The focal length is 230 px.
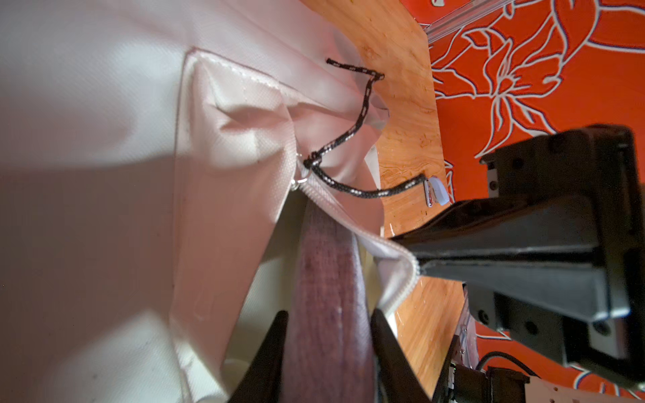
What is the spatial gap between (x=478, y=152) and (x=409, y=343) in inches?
21.19

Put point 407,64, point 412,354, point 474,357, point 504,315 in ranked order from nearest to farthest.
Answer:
point 504,315 → point 412,354 → point 407,64 → point 474,357

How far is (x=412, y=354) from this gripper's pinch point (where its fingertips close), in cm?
35.0

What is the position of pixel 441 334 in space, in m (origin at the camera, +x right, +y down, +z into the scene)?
(0.237, 0.275, 0.471)

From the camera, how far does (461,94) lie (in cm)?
65.4

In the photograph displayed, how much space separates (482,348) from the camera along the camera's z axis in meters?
0.715

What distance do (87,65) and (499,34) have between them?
2.651 ft

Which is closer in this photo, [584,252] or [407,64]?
[584,252]

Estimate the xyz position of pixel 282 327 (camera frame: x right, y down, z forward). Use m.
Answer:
(-0.016, 0.045, 0.081)

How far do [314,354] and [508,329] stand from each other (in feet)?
0.414

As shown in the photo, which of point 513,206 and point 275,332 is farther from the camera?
point 513,206

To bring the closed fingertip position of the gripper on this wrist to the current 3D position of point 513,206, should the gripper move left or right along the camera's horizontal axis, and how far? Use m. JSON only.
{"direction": "right", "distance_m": 0.090}

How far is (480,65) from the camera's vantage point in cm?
61.7

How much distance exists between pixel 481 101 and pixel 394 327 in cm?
61.8

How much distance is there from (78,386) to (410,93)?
0.541m

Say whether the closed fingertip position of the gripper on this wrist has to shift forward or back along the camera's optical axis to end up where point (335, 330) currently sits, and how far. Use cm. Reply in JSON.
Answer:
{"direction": "back", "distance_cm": 2.5}

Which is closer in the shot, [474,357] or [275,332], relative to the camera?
[275,332]

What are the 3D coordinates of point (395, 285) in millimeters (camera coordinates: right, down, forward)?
(28, 36, 93)

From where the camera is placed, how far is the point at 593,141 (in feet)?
0.289

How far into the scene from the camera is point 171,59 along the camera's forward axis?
0.095 m

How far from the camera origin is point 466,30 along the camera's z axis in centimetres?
62.3

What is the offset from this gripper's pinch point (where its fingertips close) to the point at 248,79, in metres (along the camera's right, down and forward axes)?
(-0.038, -0.103, 0.015)

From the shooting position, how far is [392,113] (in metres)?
0.391

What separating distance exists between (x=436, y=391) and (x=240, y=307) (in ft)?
1.654

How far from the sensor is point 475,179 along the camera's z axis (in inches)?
26.12

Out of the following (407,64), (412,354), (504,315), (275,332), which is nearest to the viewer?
(275,332)

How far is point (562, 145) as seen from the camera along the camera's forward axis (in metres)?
0.097
